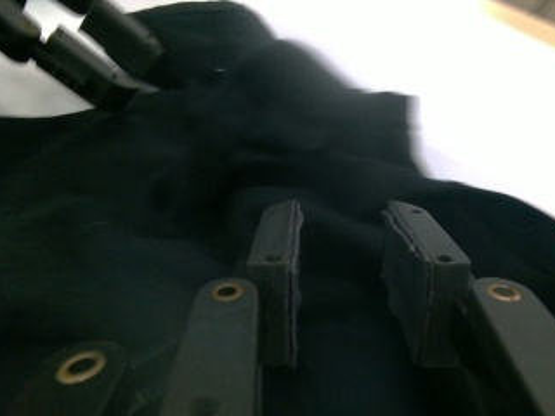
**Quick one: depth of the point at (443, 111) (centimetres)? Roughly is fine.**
25

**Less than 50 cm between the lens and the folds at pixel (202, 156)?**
yes

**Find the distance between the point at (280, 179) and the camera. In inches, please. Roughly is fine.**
8

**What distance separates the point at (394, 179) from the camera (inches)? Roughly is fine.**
7

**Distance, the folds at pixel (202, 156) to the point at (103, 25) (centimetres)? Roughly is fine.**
9

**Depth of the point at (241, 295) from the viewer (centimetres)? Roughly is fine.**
7

